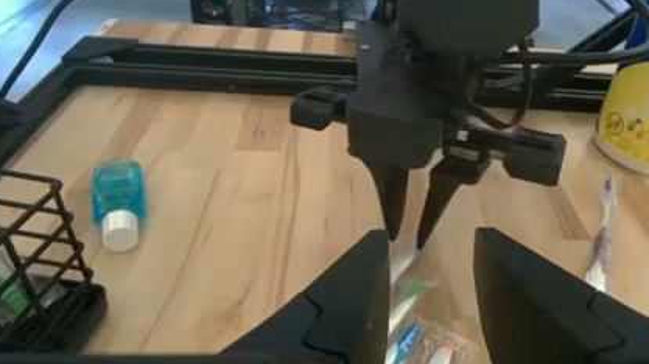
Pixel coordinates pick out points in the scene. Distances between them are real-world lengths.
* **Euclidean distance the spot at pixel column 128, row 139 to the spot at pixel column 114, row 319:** 8.2 inches
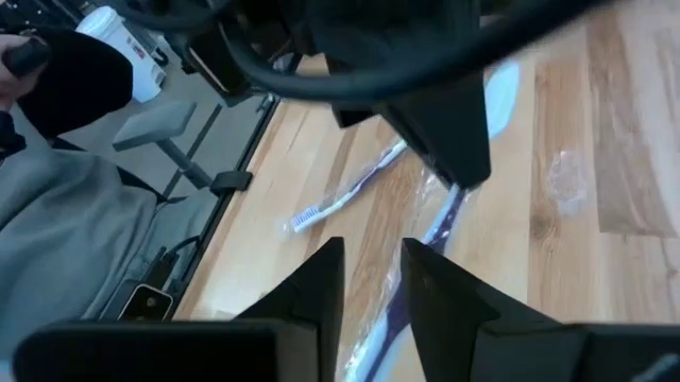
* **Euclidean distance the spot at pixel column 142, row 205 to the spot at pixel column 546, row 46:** 31.5 inches
